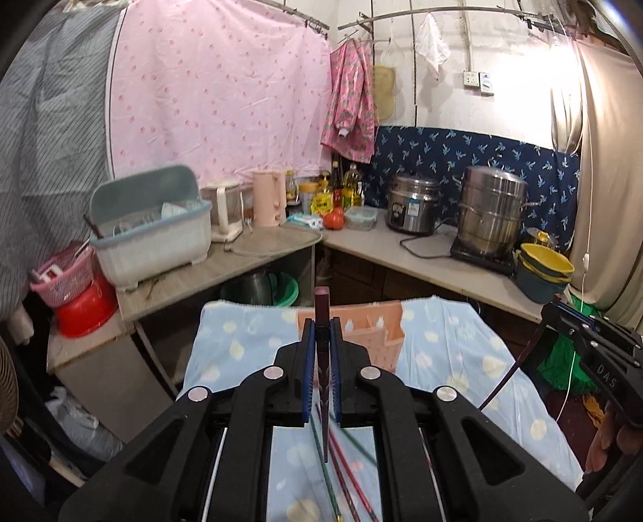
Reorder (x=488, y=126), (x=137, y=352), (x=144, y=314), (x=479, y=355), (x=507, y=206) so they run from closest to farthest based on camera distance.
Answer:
(x=479, y=355) < (x=144, y=314) < (x=137, y=352) < (x=507, y=206) < (x=488, y=126)

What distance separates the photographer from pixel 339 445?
0.314 m

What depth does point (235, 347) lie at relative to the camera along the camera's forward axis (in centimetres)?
49.5

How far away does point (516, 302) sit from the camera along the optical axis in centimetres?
60.9

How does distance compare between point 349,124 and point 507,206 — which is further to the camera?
point 349,124

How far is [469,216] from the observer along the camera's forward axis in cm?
79.9

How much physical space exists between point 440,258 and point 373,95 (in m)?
0.990

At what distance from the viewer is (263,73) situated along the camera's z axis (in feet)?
2.929

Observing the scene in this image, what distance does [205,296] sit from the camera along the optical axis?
100.1cm

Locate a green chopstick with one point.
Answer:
(326, 474)

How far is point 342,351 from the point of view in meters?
0.094

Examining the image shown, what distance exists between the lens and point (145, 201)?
67.9cm

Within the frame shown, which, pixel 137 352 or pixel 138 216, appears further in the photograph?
pixel 138 216

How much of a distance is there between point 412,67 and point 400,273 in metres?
1.220

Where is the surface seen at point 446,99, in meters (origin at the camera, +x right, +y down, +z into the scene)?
(0.693, -0.896, 1.032)

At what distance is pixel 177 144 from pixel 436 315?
3.373 ft

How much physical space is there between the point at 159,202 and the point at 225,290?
465 millimetres

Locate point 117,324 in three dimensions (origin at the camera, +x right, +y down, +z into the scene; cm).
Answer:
(-61.5, 19.1, 53.6)
